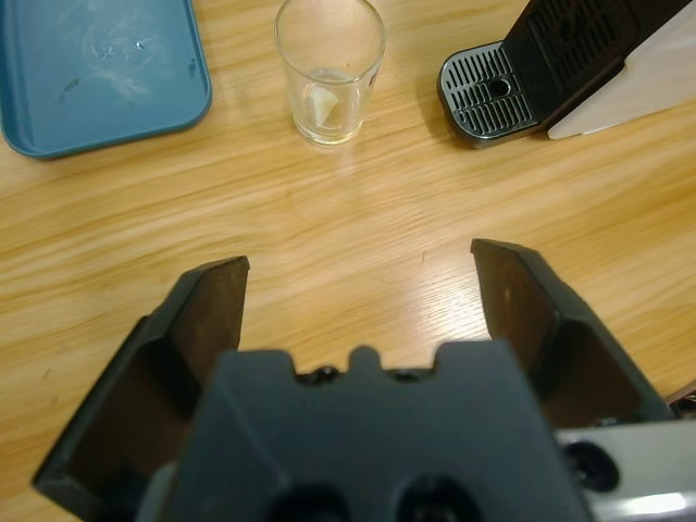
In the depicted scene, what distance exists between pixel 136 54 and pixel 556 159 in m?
0.393

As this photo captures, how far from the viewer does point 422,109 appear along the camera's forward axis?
301mm

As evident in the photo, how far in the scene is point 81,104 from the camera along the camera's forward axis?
0.265 meters

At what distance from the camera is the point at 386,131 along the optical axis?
0.969 ft

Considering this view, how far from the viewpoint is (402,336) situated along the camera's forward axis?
280 mm

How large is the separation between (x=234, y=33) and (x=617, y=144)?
38.3cm

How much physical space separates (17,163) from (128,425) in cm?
32.7

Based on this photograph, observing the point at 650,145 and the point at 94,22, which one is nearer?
the point at 94,22

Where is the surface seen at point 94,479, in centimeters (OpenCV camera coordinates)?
(-4.6, 3.5, 5.5)

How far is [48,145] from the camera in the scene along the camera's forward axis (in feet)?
0.850

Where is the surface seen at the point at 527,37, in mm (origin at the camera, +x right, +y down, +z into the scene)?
(143, -202, 263)

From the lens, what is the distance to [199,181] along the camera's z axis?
0.896 feet

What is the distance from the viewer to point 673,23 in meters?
0.168

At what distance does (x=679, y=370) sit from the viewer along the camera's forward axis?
305 millimetres

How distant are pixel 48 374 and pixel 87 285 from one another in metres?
0.075

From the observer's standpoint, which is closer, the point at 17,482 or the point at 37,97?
the point at 17,482
